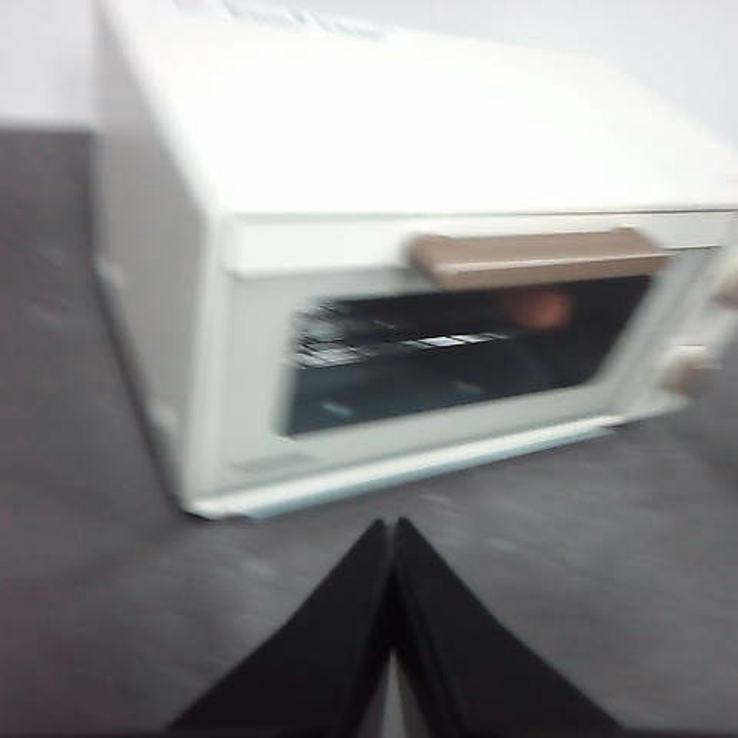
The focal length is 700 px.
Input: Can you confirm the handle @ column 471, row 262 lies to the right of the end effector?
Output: Yes
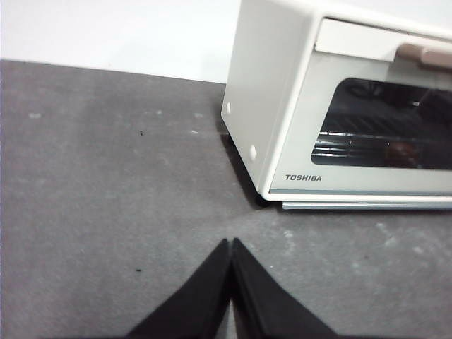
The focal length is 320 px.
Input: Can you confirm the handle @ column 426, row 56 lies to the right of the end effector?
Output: Yes
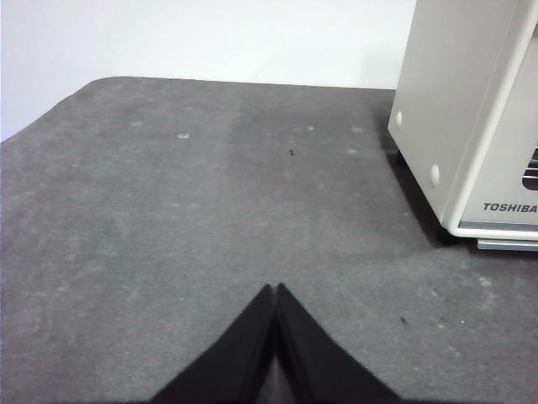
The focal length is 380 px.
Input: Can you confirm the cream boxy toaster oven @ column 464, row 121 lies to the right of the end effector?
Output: Yes
